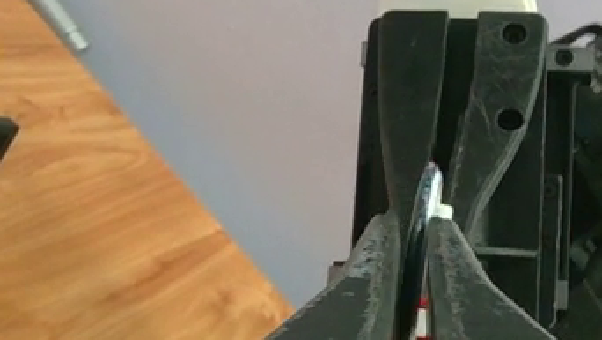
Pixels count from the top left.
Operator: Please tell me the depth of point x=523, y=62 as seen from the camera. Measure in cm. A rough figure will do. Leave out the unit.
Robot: 23
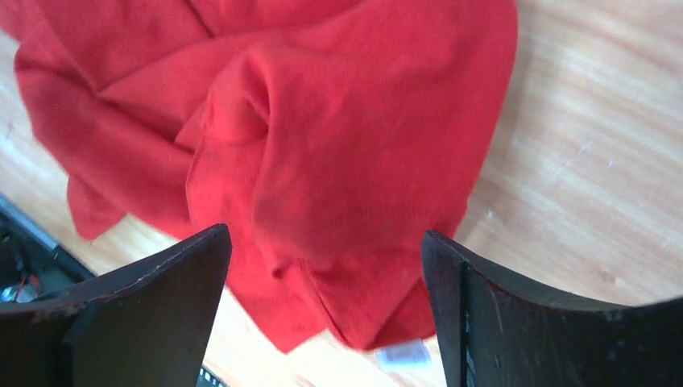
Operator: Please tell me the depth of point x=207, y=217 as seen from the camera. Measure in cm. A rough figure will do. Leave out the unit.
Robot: 19
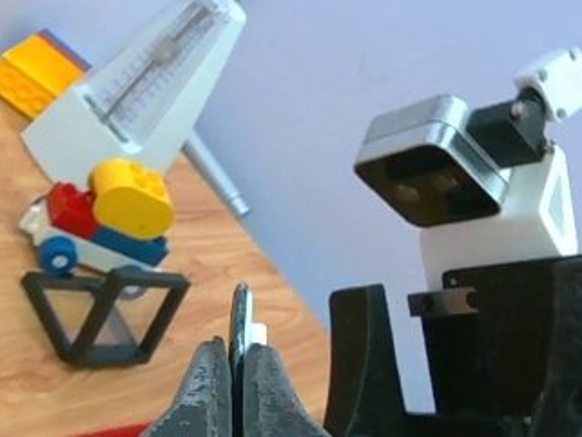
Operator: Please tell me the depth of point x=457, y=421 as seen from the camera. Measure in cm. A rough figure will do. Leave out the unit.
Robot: 27
